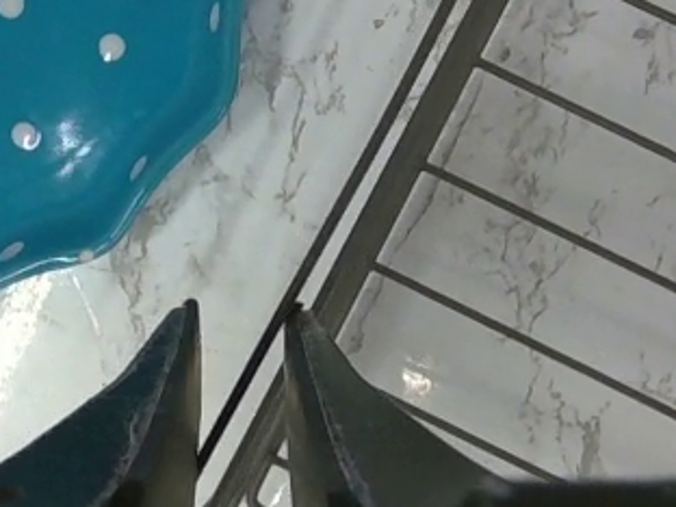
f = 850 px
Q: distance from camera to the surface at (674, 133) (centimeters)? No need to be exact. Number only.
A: 25
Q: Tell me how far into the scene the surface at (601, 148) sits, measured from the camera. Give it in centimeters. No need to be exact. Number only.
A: 25
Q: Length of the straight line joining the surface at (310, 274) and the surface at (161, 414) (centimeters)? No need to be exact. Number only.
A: 16
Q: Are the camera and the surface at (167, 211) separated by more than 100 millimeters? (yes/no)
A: yes
